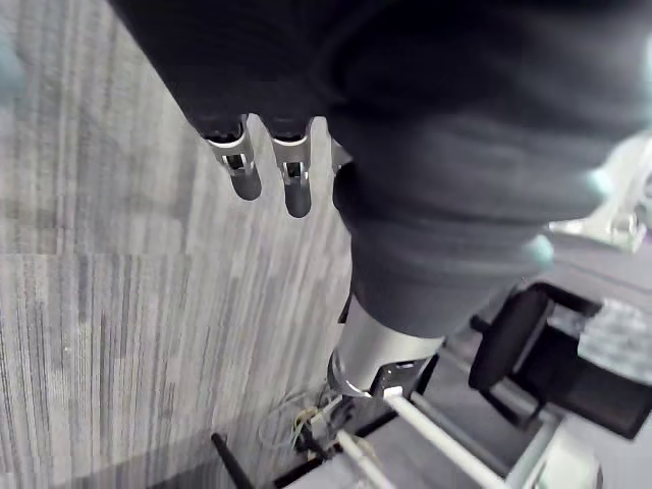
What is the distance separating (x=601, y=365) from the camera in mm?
1188

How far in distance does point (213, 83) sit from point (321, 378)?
1.316m

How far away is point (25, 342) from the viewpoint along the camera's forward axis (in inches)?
22.75

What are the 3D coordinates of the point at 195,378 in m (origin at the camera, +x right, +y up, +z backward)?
(-0.392, -0.340, -0.870)

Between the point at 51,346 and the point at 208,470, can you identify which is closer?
the point at 51,346

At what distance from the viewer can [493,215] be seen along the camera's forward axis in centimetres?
6.8

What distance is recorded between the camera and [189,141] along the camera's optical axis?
0.630 meters

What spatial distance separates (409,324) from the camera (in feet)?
0.200

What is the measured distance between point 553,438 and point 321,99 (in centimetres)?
162.5

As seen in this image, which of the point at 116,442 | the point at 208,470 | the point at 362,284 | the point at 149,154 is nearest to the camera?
the point at 362,284

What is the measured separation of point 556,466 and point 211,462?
1283 millimetres

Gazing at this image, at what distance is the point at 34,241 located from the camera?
0.527 metres

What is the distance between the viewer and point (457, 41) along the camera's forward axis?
0.051 m

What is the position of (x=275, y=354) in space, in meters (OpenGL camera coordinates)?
(-0.199, -0.326, -1.038)

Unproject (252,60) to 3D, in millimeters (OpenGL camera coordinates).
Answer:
(-20, 48, -75)

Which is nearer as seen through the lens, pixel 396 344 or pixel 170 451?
pixel 396 344

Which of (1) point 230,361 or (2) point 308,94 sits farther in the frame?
(1) point 230,361

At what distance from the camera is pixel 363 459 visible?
1.337 m

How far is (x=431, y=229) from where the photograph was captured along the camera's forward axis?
5.4 cm

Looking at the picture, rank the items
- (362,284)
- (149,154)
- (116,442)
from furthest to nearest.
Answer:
(116,442)
(149,154)
(362,284)

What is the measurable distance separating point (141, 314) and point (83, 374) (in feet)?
0.552

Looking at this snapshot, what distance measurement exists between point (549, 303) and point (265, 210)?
3.661ft

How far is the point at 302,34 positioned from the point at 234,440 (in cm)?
125.4
